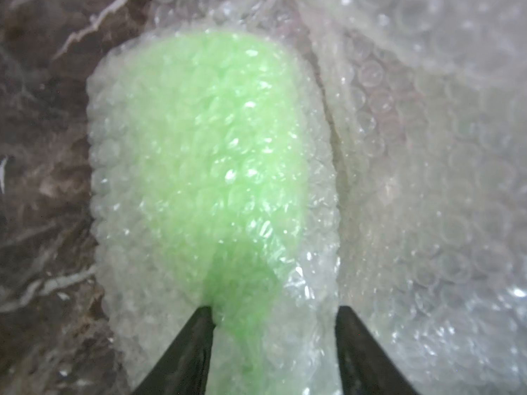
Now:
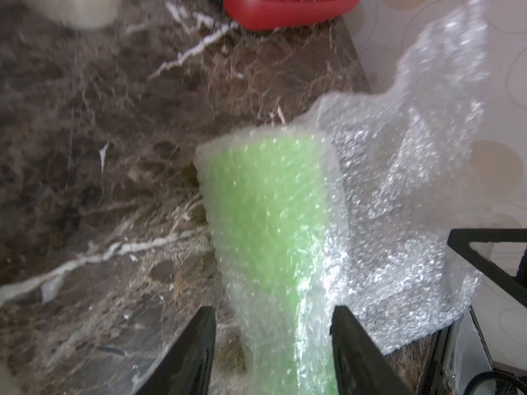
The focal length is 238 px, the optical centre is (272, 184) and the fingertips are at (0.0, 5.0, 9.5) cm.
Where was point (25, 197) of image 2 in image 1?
out of view
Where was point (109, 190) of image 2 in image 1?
[16, 216]
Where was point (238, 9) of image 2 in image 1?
out of view
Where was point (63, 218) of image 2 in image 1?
out of view
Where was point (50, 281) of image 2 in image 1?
out of view
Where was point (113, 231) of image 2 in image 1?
[30, 267]
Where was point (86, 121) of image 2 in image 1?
out of view
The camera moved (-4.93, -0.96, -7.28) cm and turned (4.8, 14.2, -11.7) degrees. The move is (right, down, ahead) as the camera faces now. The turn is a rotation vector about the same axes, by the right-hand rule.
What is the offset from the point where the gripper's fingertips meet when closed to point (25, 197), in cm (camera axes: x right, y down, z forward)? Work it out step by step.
Same point in image 1: out of view, so can't triangulate
Depth ≈ 13.3 cm
Right of the camera = (x - centre x) · depth / focal length = (25 - 272) · 13.3 / 238 = -13.8 cm
Down from the camera = (y - centre y) · depth / focal length = (197 - 184) · 13.3 / 238 = 0.7 cm
From the fingertips = (right, down, depth) - fingertips = (-13.8, 0.7, 13.3) - (0.0, 5.0, 9.5) = (-13.8, -4.3, 3.8) cm
Between the fingers? no
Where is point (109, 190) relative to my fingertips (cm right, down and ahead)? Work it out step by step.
Same point in image 1: (16, 216)
Lens distortion: small
Corrected for the turn = (16, 216) rotated by (-4.8, -14.2, 11.7) degrees = (-170, 171)
Shift in x = -170 - 109 = -279 px
Pixels from centre = -170 - 272 = -442 px
Depth = (focal length · move right - pixels from centre · move ahead) / shift = (238 · (-4.93) - (-442) · (-7.28)) / (-279) = (-1173.34 - 3217.76) / (-279) = -4391.1 / (-279) = 15.7 cm
Right of the camera = (x - centre x) · depth / focal length = (109 - 272) · 15.7 / 238 = -10.8 cm
Down from the camera = (y - centre y) · depth / focal length = (190 - 184) · 15.7 / 238 = 0.4 cm
From the fingertips = (right, down, depth) - fingertips = (-10.8, 0.4, 15.7) - (0.0, 5.0, 9.5) = (-10.8, -4.6, 6.2) cm
Between the fingers? no
